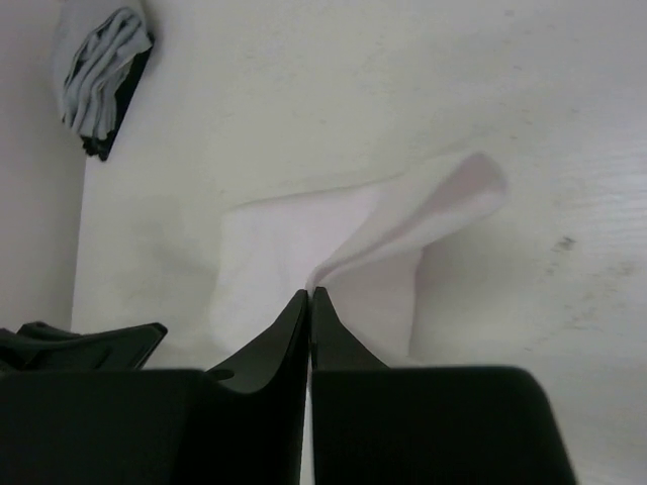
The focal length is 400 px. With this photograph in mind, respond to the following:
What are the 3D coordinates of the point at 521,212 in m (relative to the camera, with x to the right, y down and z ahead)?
(0.123, -0.021, 0.248)

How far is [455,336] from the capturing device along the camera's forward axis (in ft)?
0.88

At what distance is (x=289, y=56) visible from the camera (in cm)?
39.1

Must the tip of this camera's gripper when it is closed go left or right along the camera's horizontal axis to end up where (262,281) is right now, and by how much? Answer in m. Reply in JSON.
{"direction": "left", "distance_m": 0.056}

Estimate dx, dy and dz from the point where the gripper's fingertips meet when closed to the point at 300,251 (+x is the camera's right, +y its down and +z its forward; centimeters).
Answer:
(-1.7, -1.5, 20.9)

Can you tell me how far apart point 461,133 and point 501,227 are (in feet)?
0.24

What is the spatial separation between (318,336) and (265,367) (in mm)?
21

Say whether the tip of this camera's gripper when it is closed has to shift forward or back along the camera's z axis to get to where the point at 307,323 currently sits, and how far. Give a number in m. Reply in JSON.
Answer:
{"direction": "back", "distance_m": 0.033}

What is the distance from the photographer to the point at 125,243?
1.873 ft

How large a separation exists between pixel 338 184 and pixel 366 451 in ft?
1.04

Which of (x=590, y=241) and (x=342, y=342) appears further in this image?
(x=590, y=241)

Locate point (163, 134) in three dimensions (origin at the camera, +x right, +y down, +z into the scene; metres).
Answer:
(-0.217, -0.149, 0.531)

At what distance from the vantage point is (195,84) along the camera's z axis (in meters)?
0.49

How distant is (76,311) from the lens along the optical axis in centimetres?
66.4

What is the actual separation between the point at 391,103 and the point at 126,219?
1.431 feet

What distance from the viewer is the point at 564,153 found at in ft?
0.78

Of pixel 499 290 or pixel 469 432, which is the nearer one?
pixel 469 432

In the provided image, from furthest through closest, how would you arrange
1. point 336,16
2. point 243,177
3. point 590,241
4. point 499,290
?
point 243,177
point 336,16
point 499,290
point 590,241

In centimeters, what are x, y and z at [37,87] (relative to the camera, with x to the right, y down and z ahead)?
(-51.1, -28.2, 69.8)

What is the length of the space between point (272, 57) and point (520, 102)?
257 millimetres

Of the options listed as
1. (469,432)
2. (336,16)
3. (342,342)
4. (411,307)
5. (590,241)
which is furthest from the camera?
(336,16)

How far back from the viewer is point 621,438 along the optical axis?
0.21m

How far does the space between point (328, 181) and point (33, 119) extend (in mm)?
641

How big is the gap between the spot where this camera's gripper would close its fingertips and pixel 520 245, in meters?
0.16

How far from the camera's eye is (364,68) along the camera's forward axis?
333 mm

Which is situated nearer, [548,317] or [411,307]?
[548,317]

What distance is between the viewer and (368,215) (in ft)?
1.03
